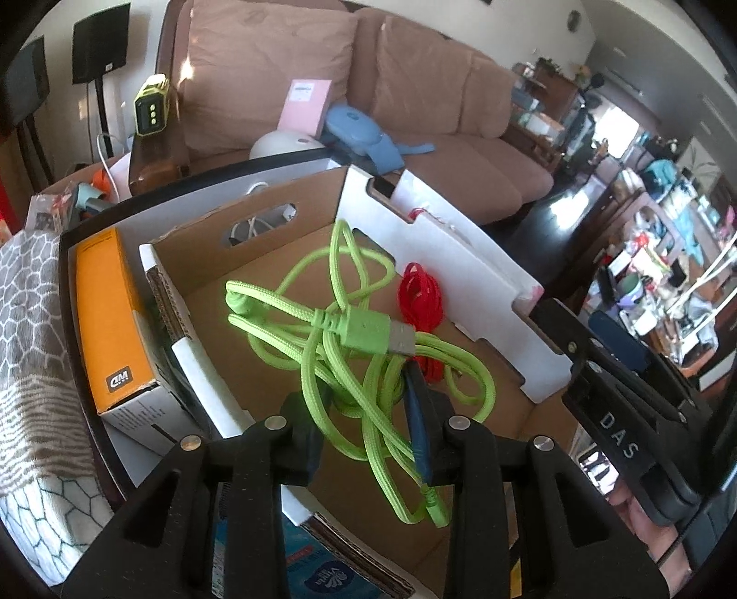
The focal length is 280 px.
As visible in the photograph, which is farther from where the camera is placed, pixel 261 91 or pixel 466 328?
pixel 261 91

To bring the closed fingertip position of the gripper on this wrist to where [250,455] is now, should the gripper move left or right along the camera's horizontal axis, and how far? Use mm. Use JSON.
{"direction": "left", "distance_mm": 30}

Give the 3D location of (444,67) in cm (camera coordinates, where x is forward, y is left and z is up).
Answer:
(92.7, -34.8, 101.4)

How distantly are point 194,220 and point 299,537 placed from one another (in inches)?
8.25

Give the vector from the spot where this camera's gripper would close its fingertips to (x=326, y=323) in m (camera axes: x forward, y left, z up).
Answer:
(-0.035, 0.013, 0.026)

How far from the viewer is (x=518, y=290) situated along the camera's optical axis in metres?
0.175

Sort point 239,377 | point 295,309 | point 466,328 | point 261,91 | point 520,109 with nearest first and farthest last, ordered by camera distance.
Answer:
point 295,309, point 239,377, point 466,328, point 261,91, point 520,109

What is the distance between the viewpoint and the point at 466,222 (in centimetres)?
22.7

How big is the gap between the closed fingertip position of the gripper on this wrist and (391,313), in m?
0.092

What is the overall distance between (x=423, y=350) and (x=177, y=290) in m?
0.175

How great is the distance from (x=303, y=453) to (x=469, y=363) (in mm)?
89

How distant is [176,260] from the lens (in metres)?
0.162

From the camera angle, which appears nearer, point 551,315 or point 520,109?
point 551,315

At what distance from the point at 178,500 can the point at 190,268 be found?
17.0 cm

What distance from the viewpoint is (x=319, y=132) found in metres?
0.663

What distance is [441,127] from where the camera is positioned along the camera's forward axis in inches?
43.81

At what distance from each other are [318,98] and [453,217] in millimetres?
621

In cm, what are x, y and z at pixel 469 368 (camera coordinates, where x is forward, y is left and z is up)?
(12.9, -5.1, -3.5)

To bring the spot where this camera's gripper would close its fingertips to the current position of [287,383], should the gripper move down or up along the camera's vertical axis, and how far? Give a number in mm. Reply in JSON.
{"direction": "down", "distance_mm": 20}

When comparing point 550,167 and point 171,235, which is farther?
point 550,167

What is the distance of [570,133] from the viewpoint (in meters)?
2.114

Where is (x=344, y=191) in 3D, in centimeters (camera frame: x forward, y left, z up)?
(24.2, 1.9, 9.4)

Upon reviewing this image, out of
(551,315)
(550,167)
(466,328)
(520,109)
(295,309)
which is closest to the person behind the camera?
(295,309)

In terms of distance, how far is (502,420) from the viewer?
0.588 feet

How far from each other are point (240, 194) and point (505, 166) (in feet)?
4.387

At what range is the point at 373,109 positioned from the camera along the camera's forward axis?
91.4 centimetres

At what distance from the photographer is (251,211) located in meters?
0.190
